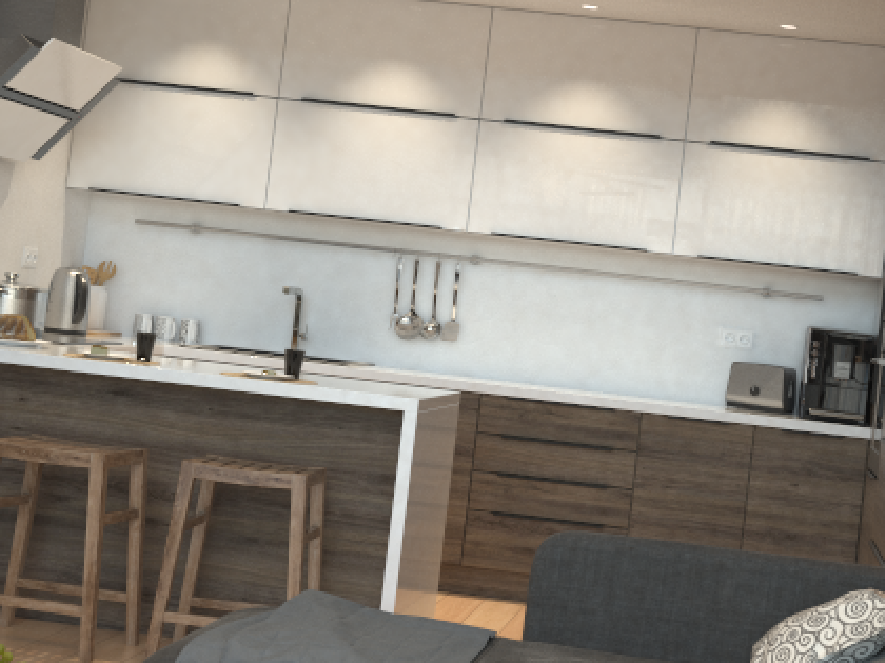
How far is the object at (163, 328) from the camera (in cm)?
809.3
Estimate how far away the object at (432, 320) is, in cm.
804.2
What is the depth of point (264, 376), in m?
5.849
